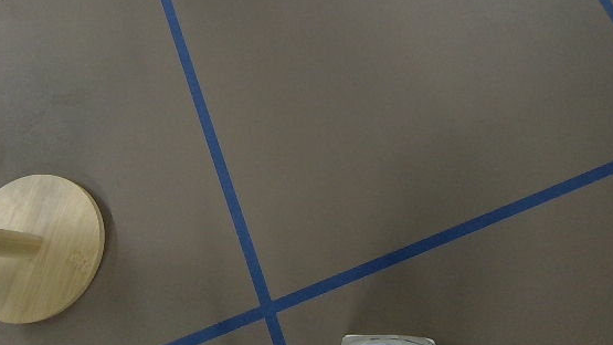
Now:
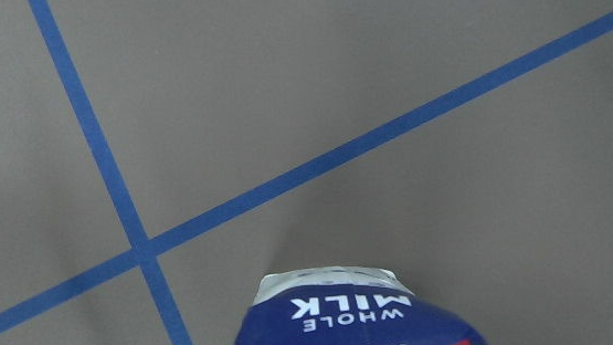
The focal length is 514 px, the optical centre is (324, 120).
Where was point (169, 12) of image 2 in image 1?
[294, 149]
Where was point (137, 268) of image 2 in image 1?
[263, 319]
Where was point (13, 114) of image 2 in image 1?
[191, 209]
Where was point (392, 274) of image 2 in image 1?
[432, 341]
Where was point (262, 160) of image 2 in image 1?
[349, 254]
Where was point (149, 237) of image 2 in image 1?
[272, 299]
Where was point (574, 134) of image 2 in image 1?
[568, 253]
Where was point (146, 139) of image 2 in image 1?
[274, 233]
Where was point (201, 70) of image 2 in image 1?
[312, 189]
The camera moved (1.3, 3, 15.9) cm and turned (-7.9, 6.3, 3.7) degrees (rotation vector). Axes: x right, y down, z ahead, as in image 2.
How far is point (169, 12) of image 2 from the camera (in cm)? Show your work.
In image 1: (294, 149)
Lens distortion: small
With the camera's turn undone = (294, 149) rotated by (7.9, -6.3, -3.7) degrees = (236, 82)
Disparity in y = 82 - 12 = 70 px
Pixels from centre = 82 - 120 = -38 px
Depth = (focal length * move down - pixels from centre * move ahead) / disparity = (514 * 3 - (-38) * 15.9) / 70 = (1542 - (-604.2)) / 70 = 2146.2 / 70 = 30.7 cm
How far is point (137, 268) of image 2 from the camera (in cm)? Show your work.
In image 1: (263, 319)
Lens distortion: small
With the camera's turn undone = (263, 319) rotated by (7.9, -6.3, -3.7) degrees = (219, 249)
Disparity in x = 219 - 137 = 82 px
Pixels from centre = 219 - 324 = -105 px
Depth = (focal length * move right - pixels from centre * move ahead) / disparity = (514 * 1.3 - (-105) * 15.9) / 82 = (668.2 - (-1669.5)) / 82 = 2337.7 / 82 = 28.5 cm
